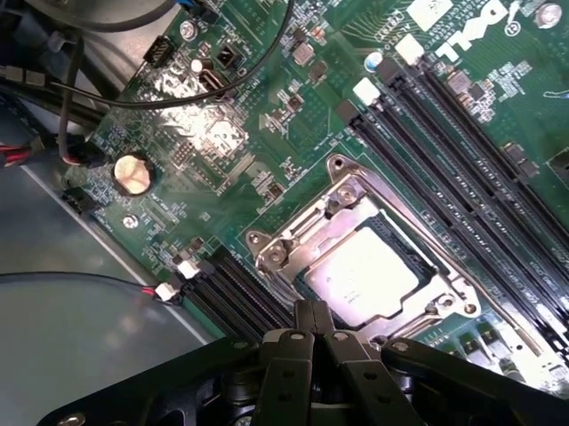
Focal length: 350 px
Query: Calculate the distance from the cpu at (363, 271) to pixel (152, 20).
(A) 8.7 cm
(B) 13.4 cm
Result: (B)
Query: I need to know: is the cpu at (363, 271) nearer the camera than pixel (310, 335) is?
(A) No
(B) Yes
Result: (A)
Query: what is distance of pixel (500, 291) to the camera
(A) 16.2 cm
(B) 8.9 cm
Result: (A)
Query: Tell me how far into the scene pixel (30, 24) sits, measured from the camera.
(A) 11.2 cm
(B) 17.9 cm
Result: (B)
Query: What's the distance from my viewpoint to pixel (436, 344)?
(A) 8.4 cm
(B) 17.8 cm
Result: (B)
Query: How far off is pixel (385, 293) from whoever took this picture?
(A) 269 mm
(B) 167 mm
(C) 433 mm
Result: (B)
